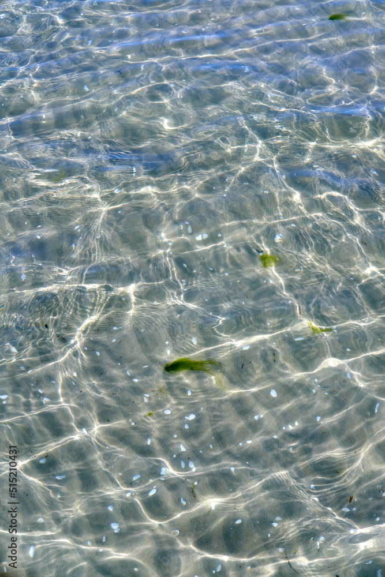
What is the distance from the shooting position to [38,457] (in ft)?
10.9

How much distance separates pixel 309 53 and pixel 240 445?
638 centimetres

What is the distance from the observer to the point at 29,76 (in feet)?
22.4

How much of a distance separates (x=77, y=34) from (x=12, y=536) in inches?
304

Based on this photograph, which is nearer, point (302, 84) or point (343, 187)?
point (343, 187)

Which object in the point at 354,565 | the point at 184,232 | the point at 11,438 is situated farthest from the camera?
the point at 184,232

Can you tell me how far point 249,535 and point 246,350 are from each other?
147 centimetres

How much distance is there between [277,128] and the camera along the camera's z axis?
227 inches

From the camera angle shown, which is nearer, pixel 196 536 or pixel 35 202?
pixel 196 536

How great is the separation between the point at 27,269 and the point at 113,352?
1385 millimetres

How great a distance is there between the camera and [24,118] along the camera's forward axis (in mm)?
6203

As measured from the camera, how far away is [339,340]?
3916 mm

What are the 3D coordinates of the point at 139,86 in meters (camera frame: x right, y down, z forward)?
(-0.82, -3.11, 6.57)

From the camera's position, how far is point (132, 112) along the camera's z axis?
6.18m

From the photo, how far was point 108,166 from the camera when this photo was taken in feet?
17.9

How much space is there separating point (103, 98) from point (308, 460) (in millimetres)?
5650

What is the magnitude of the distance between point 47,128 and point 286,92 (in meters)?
3.51

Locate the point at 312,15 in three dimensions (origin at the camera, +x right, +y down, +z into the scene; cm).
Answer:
(214, -486, 762)

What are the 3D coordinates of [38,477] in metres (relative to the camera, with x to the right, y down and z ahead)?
(-1.17, 1.43, 3.24)

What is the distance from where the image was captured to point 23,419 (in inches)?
138

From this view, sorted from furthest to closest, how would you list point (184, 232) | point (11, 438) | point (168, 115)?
1. point (168, 115)
2. point (184, 232)
3. point (11, 438)

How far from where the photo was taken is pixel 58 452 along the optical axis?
11.0 feet

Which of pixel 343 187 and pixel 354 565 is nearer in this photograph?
pixel 354 565
